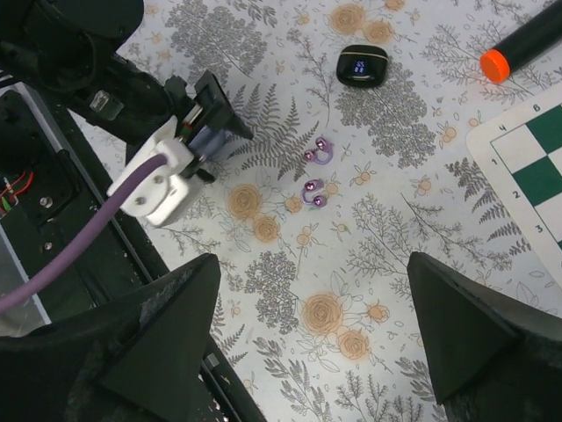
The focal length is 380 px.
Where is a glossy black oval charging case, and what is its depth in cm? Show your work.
Location: (364, 59)
Edge pixels: (337, 66), (386, 66)
Span in pixels = 386 - 337 = 49 px
Physical span ≈ 5.1 cm
Depth = focal length * physical span / span in pixels = 380 * 5.1 / 49 = 39.6 cm
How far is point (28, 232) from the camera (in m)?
0.469
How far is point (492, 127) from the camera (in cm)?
37.4
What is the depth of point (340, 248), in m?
0.387
